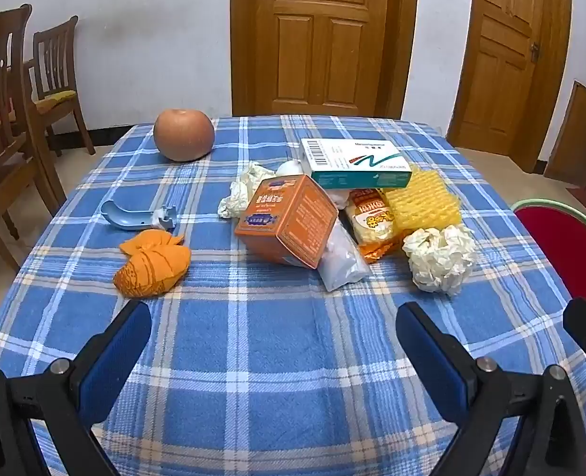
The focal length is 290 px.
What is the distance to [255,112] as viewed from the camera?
172.8 centimetres

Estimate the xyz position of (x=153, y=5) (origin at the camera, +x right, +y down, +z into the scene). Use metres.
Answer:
(-0.712, -1.206, 1.027)

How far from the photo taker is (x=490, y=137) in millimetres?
1800

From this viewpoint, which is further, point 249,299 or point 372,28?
point 372,28

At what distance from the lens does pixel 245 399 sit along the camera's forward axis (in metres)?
0.144

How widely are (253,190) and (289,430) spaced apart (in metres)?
0.169

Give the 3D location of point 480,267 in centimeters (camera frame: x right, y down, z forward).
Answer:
(17.2, 2.9, 22.7)

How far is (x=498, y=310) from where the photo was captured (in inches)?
7.56

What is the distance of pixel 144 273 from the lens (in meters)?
0.179

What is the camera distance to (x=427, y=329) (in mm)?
87

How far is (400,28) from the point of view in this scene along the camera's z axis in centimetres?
117.6

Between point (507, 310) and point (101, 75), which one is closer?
point (507, 310)

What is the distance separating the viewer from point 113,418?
12.1cm

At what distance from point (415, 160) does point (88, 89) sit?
185.5 cm

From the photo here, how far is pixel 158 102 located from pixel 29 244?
1066mm

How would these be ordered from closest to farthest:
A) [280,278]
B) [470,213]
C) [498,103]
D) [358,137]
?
[280,278] < [470,213] < [358,137] < [498,103]

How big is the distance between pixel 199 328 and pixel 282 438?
87 mm

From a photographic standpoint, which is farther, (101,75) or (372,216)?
(101,75)

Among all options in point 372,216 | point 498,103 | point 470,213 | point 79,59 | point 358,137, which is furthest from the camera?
point 498,103

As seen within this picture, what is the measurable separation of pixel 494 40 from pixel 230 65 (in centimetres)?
177.5

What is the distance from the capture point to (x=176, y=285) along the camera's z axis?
7.86 inches

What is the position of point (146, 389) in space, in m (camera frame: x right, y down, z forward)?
(-0.084, 0.091, 0.139)

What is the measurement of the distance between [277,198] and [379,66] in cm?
175.3
